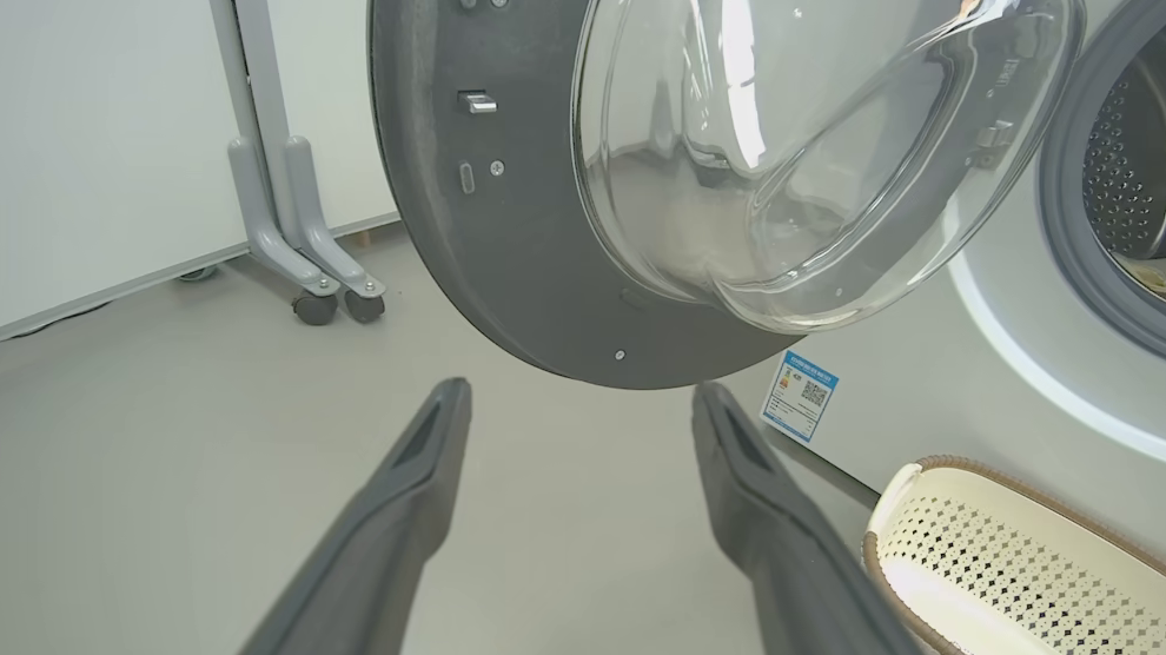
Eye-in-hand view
Prompt: depth of the sticker near (x=802, y=388)
Give it in inches. Number only.
Response: 27.0

Prompt: What's the grasp width for the sticker near (x=802, y=388)? Give it in inches. Number only.
Response: 2.5

